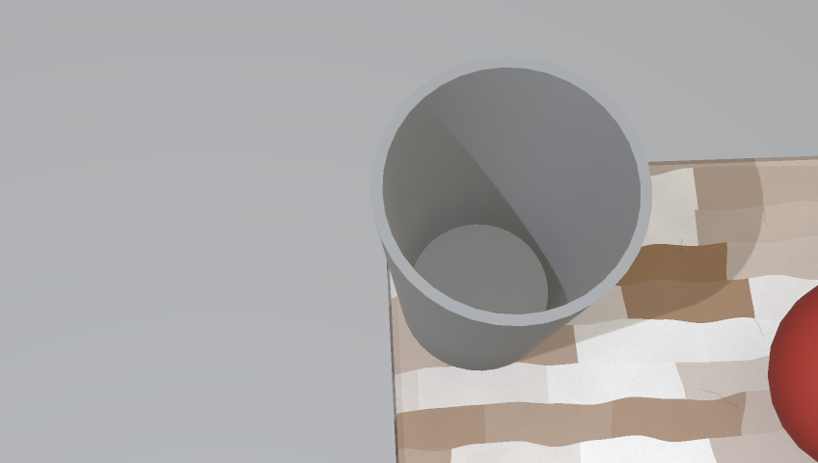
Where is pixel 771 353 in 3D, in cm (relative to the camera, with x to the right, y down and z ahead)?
(11.1, 3.7, 48.8)

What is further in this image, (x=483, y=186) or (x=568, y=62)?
(x=568, y=62)

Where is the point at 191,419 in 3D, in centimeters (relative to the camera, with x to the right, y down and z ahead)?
(-19.4, 16.7, 141.5)

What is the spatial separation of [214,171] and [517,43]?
315mm

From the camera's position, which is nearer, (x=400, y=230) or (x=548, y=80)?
(x=548, y=80)

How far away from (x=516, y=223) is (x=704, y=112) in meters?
1.038

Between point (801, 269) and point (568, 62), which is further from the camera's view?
point (568, 62)

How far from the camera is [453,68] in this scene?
1.370ft

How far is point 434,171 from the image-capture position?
0.466 metres

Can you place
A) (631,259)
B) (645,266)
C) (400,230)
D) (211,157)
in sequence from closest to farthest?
(631,259)
(400,230)
(645,266)
(211,157)

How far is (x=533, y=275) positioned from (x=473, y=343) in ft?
0.253

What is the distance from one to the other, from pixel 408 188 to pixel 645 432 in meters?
0.119

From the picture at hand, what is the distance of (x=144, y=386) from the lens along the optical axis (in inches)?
55.98

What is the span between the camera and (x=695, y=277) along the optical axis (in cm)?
52.2

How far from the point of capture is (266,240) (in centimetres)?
146.3

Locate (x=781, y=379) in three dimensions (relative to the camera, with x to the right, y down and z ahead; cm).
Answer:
(11.2, 4.4, 47.6)

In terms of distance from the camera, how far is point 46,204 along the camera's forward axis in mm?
1466

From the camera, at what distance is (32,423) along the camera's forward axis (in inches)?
55.47

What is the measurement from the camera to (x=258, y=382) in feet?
4.680

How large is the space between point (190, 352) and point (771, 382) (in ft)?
3.272

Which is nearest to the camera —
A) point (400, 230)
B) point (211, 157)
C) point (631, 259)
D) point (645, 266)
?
point (631, 259)

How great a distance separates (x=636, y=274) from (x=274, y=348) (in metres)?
0.939

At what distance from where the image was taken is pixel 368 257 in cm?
146.2
